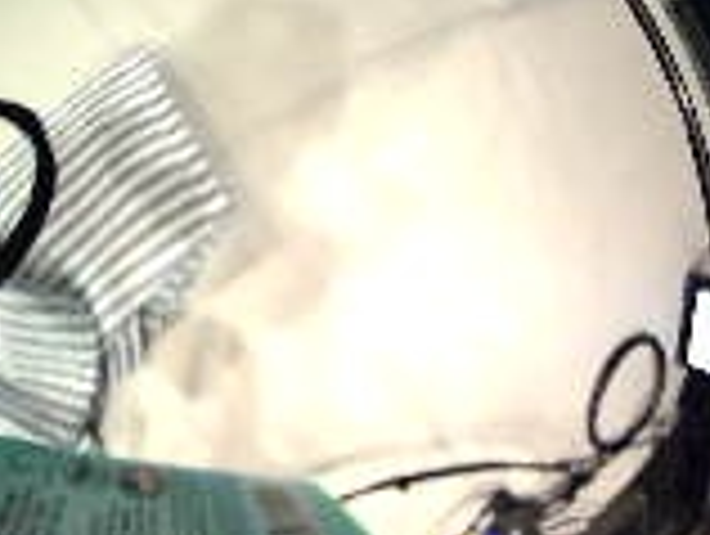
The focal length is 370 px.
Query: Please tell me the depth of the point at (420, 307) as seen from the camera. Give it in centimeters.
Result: 26.0 cm
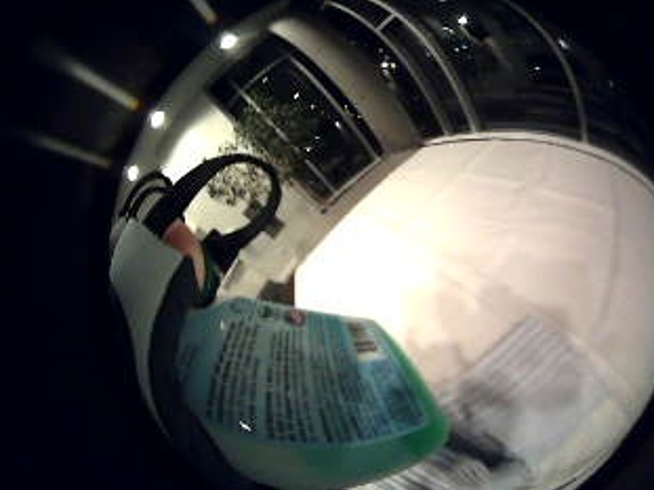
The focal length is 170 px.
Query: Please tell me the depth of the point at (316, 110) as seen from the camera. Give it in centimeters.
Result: 150.7 cm
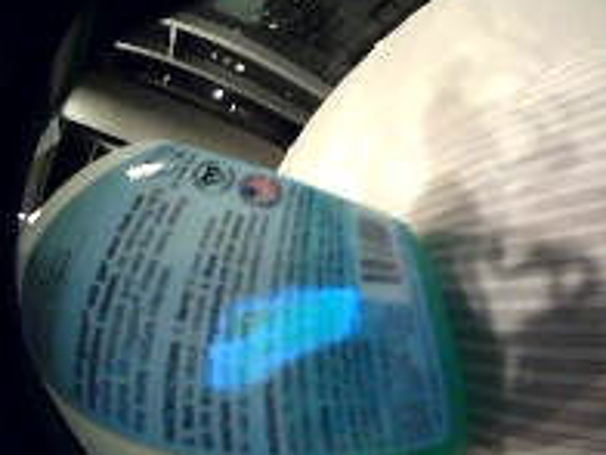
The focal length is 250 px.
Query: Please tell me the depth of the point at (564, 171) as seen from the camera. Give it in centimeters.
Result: 4.8 cm
